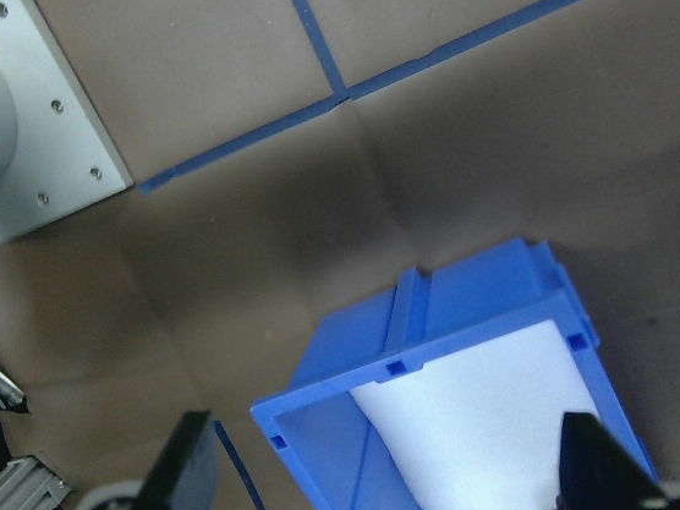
**Question:** From where this photo was taken, how far away is pixel (563,281), in mm?
**Answer:** Roughly 376 millimeters from the viewpoint.

**Question:** Using depth, how far is pixel (338,153) from pixel (294,28), in mm?
**Answer:** Around 93 millimeters, point to point.

**Question:** depth from camera for pixel (400,199)
(Unit: mm)
**Answer:** The camera is 428 millimeters from pixel (400,199).

**Question:** What's the range from the camera to pixel (294,28), in mm?
**Answer:** It's roughly 397 millimeters from the lens.

**Question:** Depth check: is pixel (338,153) in front of pixel (261,374) from the camera's point of view? Yes or no?
**Answer:** yes

**Question:** Depth ordering question: pixel (148,250) in front of pixel (553,155) relative to the camera? Yes or no?
**Answer:** no

**Question:** how far is pixel (563,281) from pixel (148,250) in real life
(Unit: mm)
**Answer:** Roughly 332 millimeters.

